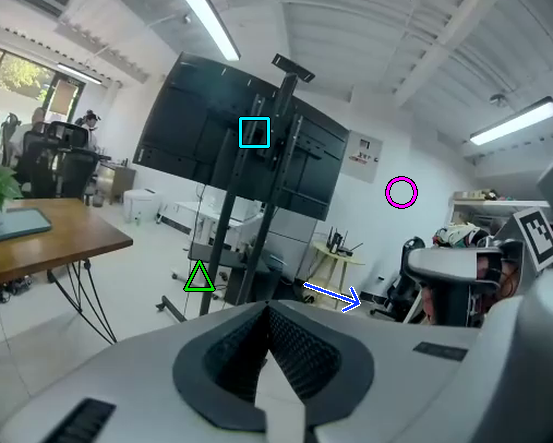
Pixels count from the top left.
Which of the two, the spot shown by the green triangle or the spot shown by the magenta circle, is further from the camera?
spot shown by the magenta circle
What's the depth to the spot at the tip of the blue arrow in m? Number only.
2.20
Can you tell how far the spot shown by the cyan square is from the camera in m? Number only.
0.71
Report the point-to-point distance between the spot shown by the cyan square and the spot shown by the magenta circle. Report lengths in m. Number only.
2.26
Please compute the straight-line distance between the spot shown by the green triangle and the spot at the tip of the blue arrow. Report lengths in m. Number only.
2.22
